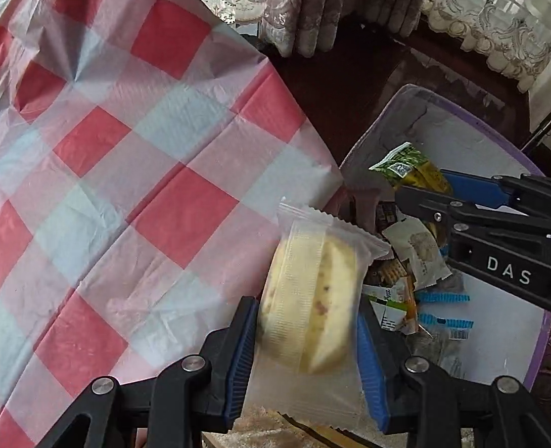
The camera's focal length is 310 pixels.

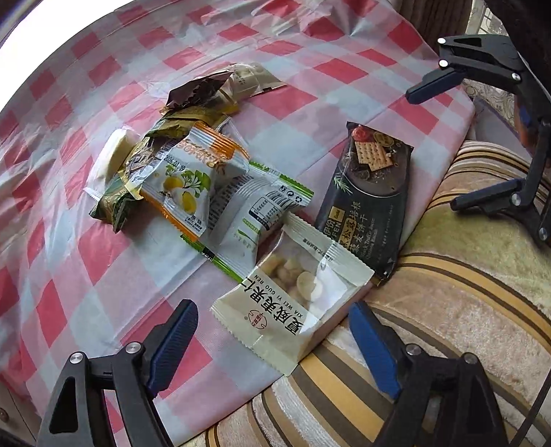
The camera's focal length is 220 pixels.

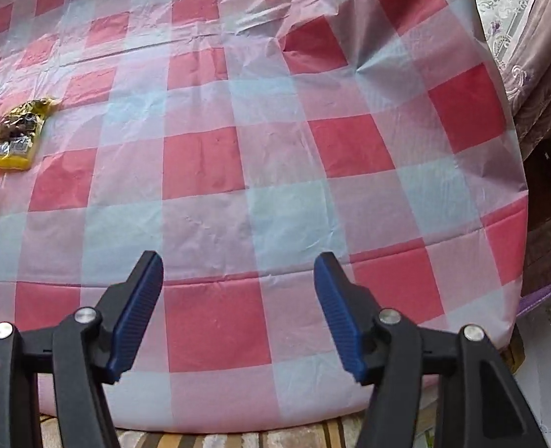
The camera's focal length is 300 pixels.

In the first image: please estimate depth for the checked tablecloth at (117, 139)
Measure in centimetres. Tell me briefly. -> 21.4 cm or so.
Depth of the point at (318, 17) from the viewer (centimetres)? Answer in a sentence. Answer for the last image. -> The point at (318, 17) sits about 23.5 cm away.
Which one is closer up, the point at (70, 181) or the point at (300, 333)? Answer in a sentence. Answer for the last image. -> That's the point at (300, 333).
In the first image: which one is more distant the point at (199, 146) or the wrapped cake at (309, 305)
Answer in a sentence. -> The point at (199, 146) is further away.
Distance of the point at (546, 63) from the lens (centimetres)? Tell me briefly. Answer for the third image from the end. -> Maybe 95.3 cm.
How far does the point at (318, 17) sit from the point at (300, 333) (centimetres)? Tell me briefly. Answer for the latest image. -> Around 26.4 cm.
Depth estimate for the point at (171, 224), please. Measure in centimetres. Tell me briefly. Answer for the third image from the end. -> 19.0 cm.
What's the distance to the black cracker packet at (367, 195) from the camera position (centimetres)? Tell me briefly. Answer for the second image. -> Roughly 14.5 cm.
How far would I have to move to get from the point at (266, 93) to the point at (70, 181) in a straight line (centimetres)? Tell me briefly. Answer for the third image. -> Approximately 17.3 cm.
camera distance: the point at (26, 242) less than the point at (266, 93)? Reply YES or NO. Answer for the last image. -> YES.
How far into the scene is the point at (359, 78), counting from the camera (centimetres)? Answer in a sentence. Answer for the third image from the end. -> The depth is 127.6 cm.
